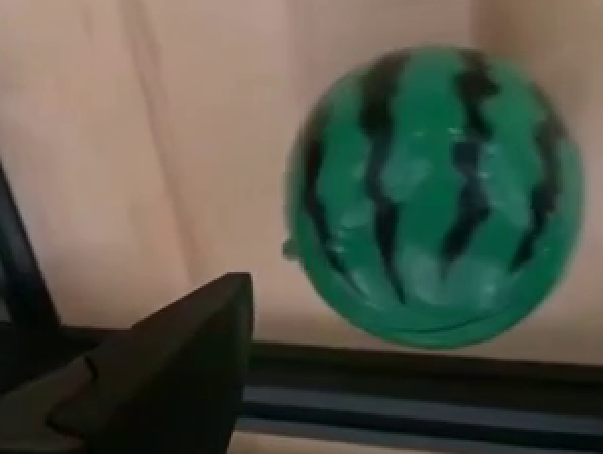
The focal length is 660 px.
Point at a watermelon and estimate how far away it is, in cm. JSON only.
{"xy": [434, 197], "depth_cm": 10.6}
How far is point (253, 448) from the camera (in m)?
0.212
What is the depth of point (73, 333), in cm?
21.5
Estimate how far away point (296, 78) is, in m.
0.162
